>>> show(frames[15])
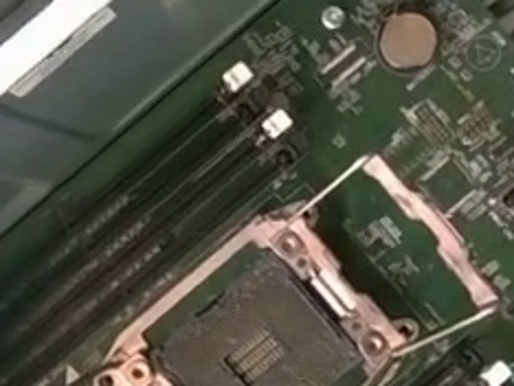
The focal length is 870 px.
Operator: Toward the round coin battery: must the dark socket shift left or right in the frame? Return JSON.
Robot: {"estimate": "right"}
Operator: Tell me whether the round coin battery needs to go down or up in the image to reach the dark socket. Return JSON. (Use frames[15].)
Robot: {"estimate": "down"}
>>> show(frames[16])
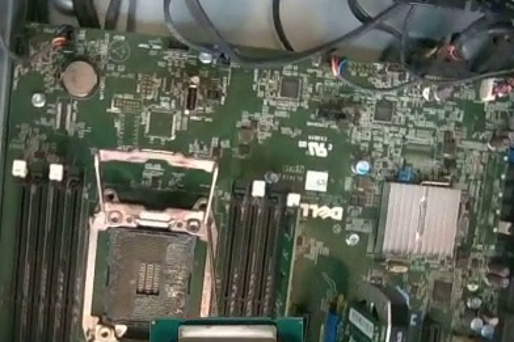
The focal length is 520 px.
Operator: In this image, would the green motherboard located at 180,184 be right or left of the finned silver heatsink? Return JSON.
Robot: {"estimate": "left"}
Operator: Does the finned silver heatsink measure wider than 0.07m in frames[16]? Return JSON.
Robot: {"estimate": false}
